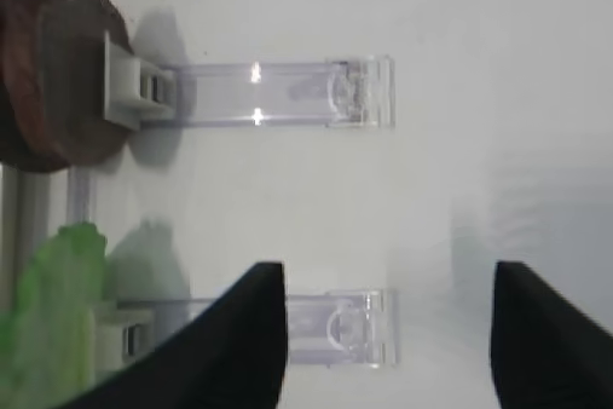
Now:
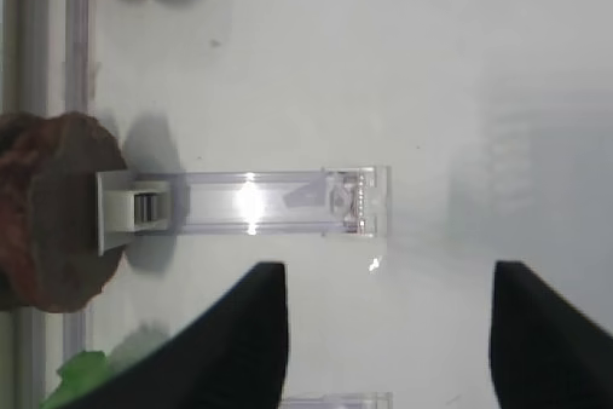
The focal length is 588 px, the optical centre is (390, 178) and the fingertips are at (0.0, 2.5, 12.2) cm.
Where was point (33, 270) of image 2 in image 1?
[38, 99]
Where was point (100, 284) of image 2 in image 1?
[105, 154]
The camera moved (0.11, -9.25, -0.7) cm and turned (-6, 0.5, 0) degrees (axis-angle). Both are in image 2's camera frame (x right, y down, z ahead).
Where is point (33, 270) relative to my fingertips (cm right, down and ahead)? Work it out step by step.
Same point in image 1: (38, 99)
Lens distortion: small
Corrected for the turn = (38, 99) rotated by (6, -0.5, 0) degrees = (24, 35)
Parallax in y = 35 - 270 = -235 px
Pixels from centre = 35 - 178 = -143 px
Depth = (focal length · move down - pixels from centre · move ahead) / parallax = (588 · (-9.25) - (-143) · (-0.7)) / (-235) = (-5439 - 100.1) / (-235) = -5539.1 / (-235) = 23.6 cm
Right of the camera ≈ -14.2 cm
Down from the camera ≈ 3.6 cm
From the fingertips = (right, down, depth) - fingertips = (-14.2, 3.6, 23.6) - (0.0, 2.5, 12.2) = (-14.2, 1.1, 11.4) cm
Would the fingertips close on that exact spot? no
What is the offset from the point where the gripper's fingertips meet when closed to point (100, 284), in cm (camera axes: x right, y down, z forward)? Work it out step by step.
Same point in image 1: (105, 154)
Lens distortion: small
Corrected for the turn = (105, 154) rotated by (6, -0.5, 0) degrees = (96, 92)
Parallax in y = 92 - 284 = -192 px
Pixels from centre = 92 - 178 = -86 px
Depth = (focal length · move down - pixels from centre · move ahead) / parallax = (588 · (-9.25) - (-86) · (-0.7)) / (-192) = (-5439 - 60.2) / (-192) = -5499.2 / (-192) = 28.6 cm
Right of the camera ≈ -13.9 cm
Down from the camera ≈ 5.1 cm
From the fingertips = (right, down, depth) - fingertips = (-13.9, 5.1, 28.6) - (0.0, 2.5, 12.2) = (-13.9, 2.6, 16.4) cm
Would the fingertips close on that exact spot? no
